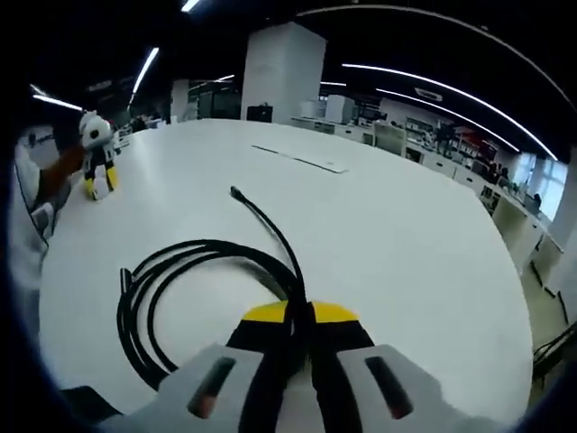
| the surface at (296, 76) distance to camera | 2586mm |
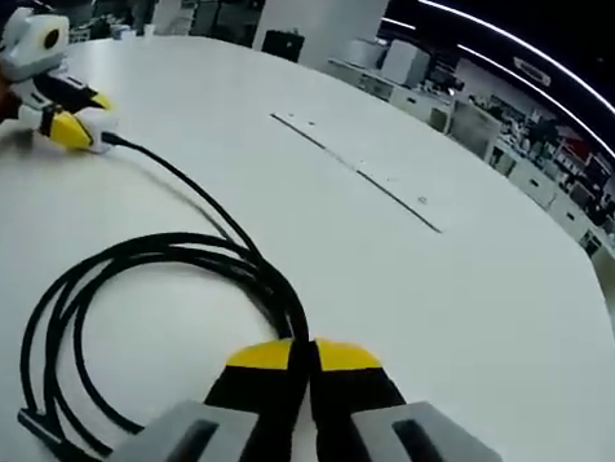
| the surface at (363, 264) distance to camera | 200mm |
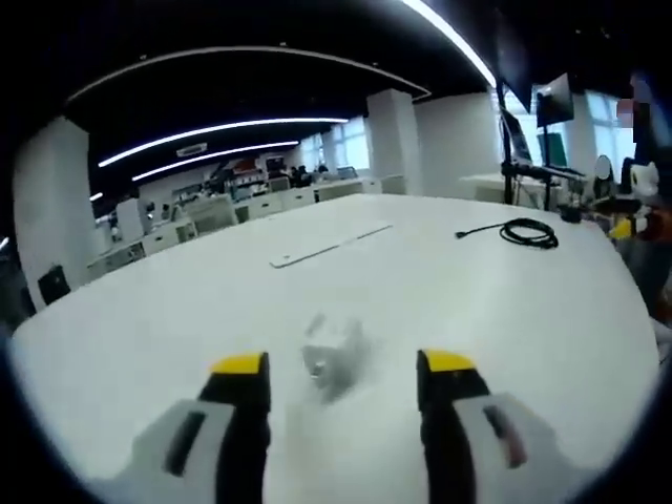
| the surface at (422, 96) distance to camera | 3943mm |
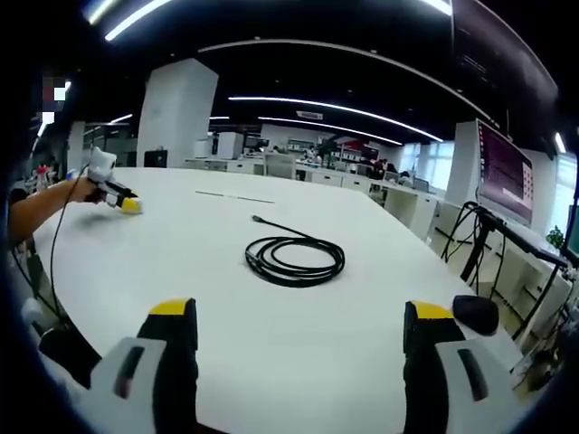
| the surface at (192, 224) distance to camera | 360mm |
